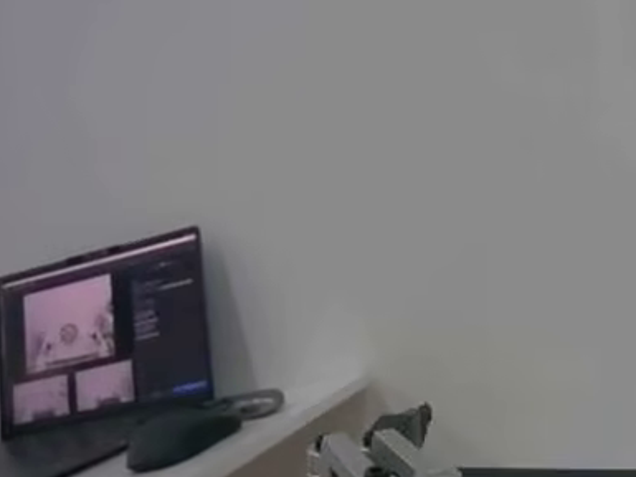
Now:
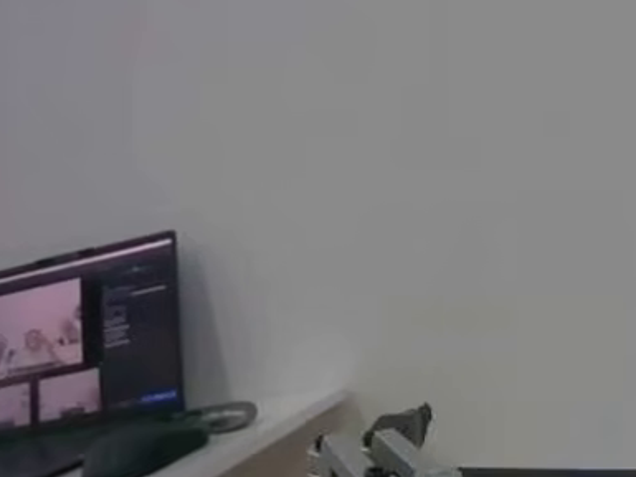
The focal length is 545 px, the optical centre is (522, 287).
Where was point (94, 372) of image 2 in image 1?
[127, 363]
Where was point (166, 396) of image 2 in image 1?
[196, 386]
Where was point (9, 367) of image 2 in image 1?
[46, 360]
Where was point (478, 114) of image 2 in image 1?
[490, 106]
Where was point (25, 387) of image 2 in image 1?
[63, 378]
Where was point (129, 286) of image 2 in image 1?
[157, 280]
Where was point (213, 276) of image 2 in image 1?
[237, 269]
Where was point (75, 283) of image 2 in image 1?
[105, 278]
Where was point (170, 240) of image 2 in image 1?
[194, 235]
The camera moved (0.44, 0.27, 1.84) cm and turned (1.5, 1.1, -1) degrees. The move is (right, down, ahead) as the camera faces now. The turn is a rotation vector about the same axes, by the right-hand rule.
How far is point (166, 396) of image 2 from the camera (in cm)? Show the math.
In image 1: (196, 386)
Lens distortion: small
Without the rotation = (196, 386) rotated by (-1.5, -1.1, 1) degrees = (178, 396)
Shift in x = 178 - 166 = 12 px
Pixels from centre = 178 - 522 = -344 px
Depth = (focal length * move right - pixels from centre * move ahead) / shift = (545 * 0.44 - (-344) * 1.84) / 12 = (239.8 - (-632.96)) / 12 = 872.76 / 12 = 72.7 cm
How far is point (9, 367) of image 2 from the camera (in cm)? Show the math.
In image 1: (46, 360)
Lens distortion: too large to triangulate
Estimated depth: about 78.1 cm
